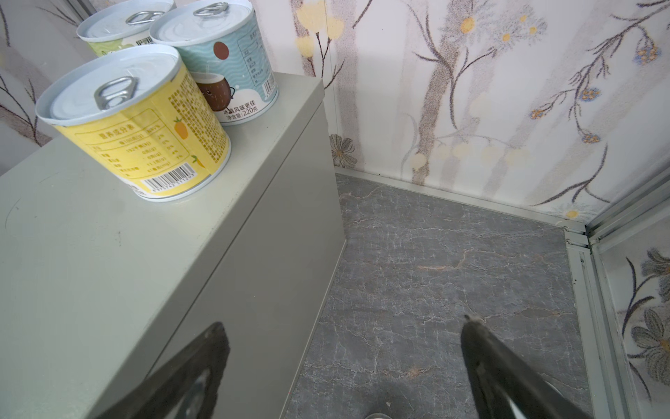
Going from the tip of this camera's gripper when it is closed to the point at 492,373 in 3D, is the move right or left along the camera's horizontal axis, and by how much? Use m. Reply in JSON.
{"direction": "right", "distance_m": 0.048}

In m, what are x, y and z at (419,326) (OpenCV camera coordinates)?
(0.135, 0.209, 0.423)

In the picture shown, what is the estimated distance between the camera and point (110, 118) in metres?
0.12

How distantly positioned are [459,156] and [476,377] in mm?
509

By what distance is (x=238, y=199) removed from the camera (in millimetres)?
160

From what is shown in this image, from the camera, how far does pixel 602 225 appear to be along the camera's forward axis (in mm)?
491

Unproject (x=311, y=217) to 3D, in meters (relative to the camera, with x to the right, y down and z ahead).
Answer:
(-0.040, 0.019, 0.296)

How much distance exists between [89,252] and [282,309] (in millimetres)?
178

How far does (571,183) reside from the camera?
1.569 ft

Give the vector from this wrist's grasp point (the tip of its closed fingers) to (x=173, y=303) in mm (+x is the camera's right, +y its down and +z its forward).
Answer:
(-92, 2, 34)

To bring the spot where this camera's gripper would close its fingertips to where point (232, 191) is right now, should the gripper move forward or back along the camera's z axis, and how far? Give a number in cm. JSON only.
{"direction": "forward", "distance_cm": 6.8}

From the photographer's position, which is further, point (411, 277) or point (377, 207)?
point (377, 207)

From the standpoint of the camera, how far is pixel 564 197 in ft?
1.66

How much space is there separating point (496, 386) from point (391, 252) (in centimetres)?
43.2

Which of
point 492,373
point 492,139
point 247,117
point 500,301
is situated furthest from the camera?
point 492,139

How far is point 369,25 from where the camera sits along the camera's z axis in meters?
0.40

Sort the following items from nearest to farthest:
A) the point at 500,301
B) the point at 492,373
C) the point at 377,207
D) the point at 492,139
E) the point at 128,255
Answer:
the point at 492,373, the point at 128,255, the point at 500,301, the point at 492,139, the point at 377,207

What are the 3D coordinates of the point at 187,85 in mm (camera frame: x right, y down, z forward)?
(-93, -64, 140)

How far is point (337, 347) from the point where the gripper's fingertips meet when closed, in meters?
0.37

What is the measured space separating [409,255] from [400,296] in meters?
0.08

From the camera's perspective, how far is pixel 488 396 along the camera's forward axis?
80mm

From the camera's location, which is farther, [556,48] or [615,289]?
[615,289]

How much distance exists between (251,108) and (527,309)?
1.730ft

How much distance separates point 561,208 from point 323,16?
24.35 inches

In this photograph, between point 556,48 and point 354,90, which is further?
point 354,90

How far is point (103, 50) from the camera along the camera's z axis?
0.18m

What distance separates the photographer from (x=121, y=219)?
0.522 feet
